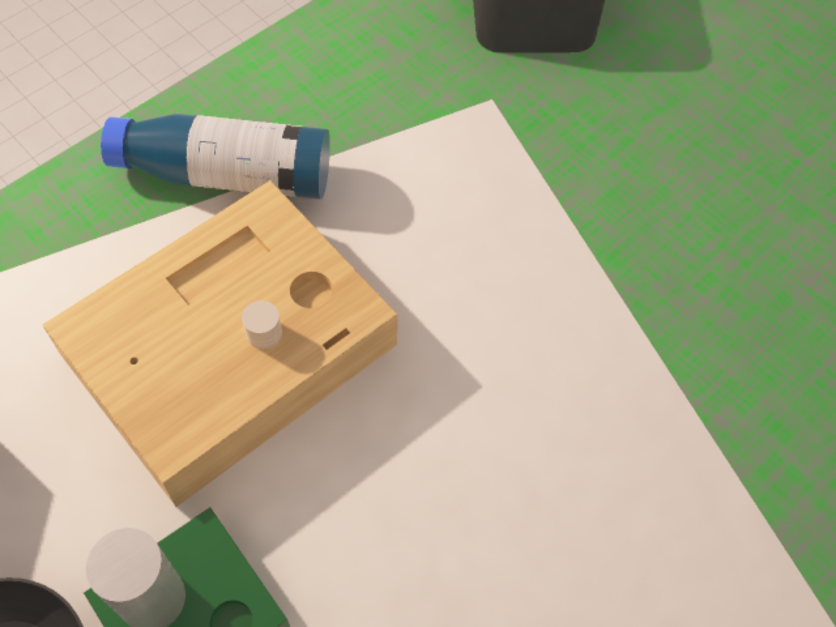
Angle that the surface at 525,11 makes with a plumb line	0 degrees
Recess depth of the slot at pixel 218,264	0.5 centimetres
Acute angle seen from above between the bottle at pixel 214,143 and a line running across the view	6 degrees
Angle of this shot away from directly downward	29 degrees
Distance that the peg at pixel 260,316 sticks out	1.8 centimetres
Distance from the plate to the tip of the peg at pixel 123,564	6.0 centimetres
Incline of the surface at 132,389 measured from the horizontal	0 degrees
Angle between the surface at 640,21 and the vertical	90 degrees
